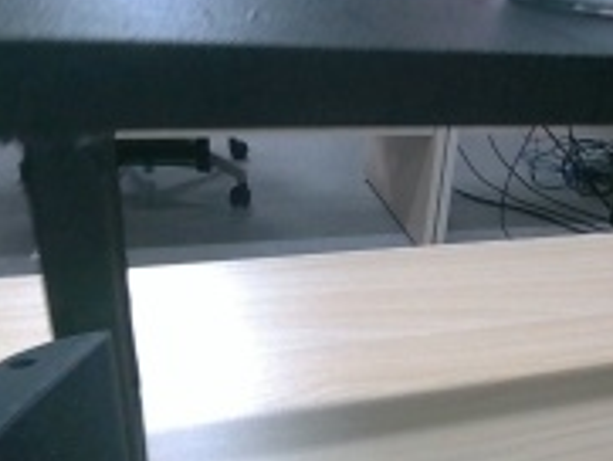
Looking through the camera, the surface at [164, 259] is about 187 centimeters away.
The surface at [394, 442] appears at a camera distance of 37 centimeters.
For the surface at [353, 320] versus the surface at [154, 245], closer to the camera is the surface at [353, 320].
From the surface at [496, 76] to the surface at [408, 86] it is 2 centimeters.
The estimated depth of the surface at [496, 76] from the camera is 15 centimeters.
